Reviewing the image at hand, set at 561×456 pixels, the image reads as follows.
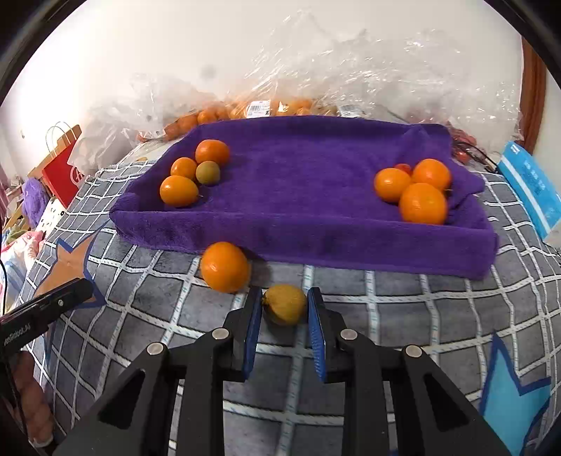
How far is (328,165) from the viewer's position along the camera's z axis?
226 mm

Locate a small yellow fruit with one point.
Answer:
[285,303]

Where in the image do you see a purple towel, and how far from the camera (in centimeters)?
(298,196), 19.2 centimeters

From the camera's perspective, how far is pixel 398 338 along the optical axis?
0.345ft

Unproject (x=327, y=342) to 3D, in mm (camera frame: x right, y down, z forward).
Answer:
(16, 39, 74)

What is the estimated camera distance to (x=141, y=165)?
30.0 centimetres

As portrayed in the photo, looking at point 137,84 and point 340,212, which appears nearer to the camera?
point 340,212

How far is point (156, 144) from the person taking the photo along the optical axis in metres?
0.369

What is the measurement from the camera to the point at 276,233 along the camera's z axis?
132 mm

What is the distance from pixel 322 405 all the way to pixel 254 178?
206mm

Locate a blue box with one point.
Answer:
(529, 182)

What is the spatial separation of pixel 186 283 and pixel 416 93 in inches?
14.55

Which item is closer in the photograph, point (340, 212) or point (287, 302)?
point (287, 302)

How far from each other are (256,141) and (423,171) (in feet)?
0.697

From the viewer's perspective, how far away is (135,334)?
0.114 metres

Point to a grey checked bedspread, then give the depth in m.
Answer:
(403,315), 0.115 m

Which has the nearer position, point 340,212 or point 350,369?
point 350,369

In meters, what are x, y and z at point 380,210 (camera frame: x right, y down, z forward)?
(0.082, -0.024, 0.171)

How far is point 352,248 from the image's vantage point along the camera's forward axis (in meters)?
0.131

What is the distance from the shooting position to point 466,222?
0.134m

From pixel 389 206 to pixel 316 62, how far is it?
0.308m
